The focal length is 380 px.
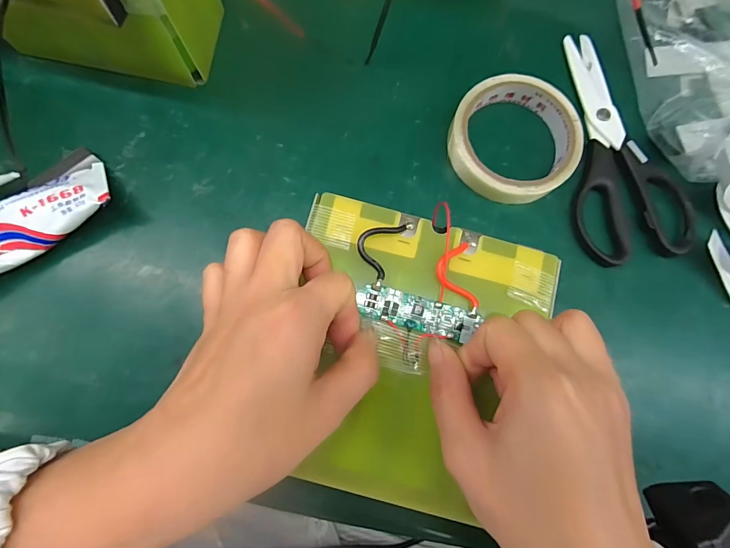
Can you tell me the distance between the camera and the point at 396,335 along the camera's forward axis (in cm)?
19.3

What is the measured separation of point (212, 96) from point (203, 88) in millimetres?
11

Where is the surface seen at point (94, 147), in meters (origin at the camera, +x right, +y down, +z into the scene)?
(-0.200, -0.093, 0.279)

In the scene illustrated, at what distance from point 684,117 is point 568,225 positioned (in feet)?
0.37

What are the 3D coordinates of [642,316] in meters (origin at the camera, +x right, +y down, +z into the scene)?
(0.210, 0.032, 0.285)

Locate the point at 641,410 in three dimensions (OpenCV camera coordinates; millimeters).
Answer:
(205, 102, 280)

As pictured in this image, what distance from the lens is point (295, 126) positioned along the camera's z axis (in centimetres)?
29.2

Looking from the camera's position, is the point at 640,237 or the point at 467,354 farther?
the point at 640,237

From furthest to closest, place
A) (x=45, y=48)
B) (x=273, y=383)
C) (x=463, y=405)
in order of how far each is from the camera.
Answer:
(x=45, y=48) > (x=463, y=405) > (x=273, y=383)

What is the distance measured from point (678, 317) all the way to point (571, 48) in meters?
0.23

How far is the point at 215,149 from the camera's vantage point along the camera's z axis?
0.28 meters

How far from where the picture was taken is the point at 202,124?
0.949 feet

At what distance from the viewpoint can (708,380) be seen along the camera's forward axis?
0.28m

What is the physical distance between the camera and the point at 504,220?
0.29 meters

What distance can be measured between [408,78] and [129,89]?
21.8cm

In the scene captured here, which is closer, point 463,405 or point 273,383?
point 273,383

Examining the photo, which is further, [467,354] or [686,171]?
[686,171]

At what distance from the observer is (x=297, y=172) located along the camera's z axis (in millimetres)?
286

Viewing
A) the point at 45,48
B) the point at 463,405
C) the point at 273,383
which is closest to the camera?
the point at 273,383

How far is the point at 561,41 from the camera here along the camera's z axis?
311 mm

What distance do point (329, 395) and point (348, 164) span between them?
0.19 meters

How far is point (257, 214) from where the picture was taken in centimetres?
28.1

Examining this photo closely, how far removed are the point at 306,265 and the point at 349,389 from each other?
6.1 cm
